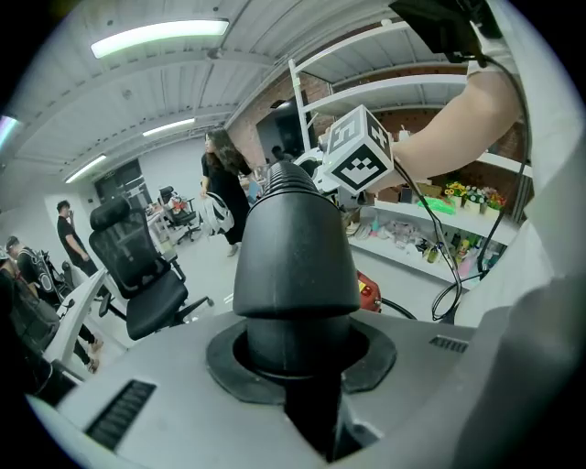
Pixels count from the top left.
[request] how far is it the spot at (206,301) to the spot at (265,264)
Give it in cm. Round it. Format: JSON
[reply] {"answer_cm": 149}
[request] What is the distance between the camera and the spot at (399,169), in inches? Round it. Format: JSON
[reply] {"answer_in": 7}
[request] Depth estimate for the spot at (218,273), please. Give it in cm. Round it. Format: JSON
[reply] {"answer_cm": 147}
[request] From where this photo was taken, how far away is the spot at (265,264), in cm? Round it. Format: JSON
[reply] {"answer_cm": 6}
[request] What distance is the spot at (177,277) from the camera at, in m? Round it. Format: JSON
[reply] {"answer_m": 0.81}
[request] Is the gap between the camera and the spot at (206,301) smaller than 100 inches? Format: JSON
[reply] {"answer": true}
